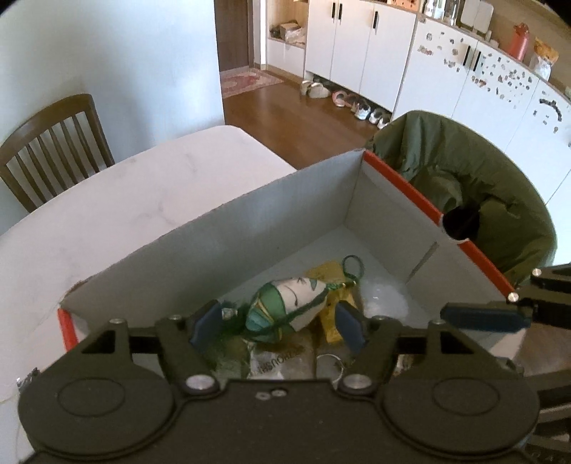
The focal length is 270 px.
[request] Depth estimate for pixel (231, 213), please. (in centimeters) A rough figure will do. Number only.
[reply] 19
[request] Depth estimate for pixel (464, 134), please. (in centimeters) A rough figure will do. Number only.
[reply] 43
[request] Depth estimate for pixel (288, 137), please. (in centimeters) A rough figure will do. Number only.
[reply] 173
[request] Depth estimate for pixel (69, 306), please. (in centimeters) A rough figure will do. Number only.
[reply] 14
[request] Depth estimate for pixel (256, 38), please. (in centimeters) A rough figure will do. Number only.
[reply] 219
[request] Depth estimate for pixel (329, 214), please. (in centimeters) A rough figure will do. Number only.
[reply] 27
